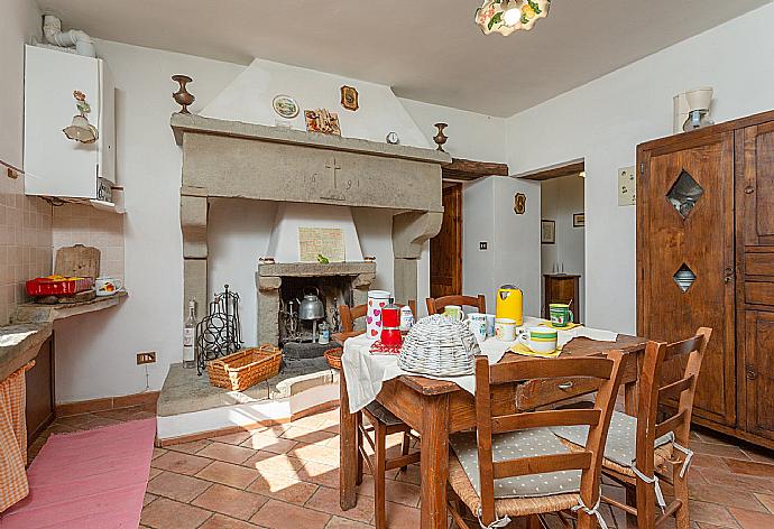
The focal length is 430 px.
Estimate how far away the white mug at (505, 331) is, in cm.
169.5
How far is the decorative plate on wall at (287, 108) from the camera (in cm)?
351.2
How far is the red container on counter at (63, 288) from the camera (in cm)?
249.8
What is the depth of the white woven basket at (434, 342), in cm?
131.2
